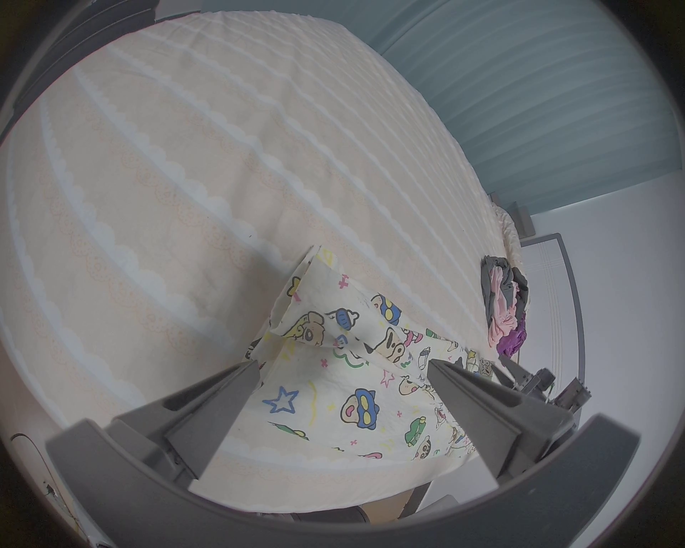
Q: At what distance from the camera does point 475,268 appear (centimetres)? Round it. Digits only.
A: 47
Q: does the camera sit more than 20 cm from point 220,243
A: no
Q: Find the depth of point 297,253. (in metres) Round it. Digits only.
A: 0.17
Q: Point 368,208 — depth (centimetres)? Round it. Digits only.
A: 24
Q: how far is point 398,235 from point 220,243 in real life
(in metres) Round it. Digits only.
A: 0.23
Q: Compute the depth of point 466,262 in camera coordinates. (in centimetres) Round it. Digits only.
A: 43
